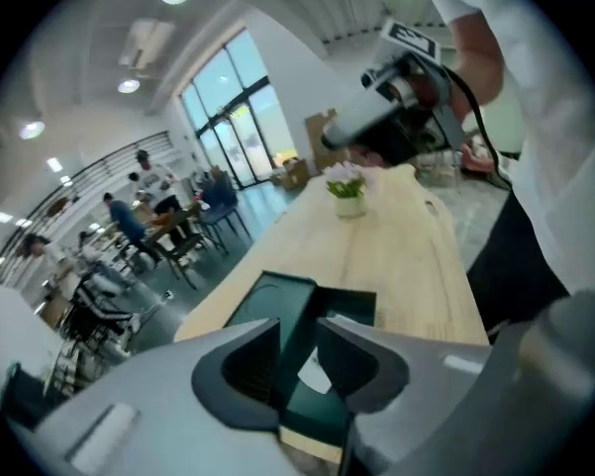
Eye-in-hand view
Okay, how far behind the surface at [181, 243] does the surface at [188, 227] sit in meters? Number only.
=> 0.26
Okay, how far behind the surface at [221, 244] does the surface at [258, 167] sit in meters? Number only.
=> 2.69
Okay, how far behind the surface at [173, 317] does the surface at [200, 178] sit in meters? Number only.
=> 3.51
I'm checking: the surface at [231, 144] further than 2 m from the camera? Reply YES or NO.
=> YES
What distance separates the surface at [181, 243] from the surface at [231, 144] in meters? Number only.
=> 4.02
